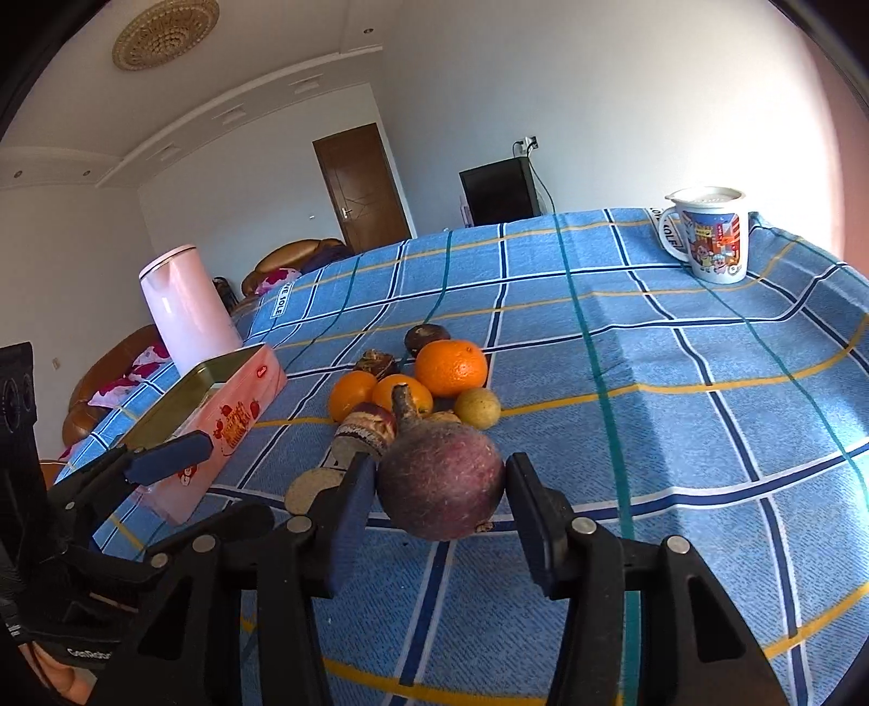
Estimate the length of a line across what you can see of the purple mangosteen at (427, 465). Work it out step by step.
Real size ≈ 4.3 cm
Endpoints: (381, 456), (504, 480)
Size in the image = √((504 − 381)² + (480 − 456)²) = 125 px
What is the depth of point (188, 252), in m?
0.407
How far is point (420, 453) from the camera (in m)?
0.107
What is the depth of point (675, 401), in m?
0.157
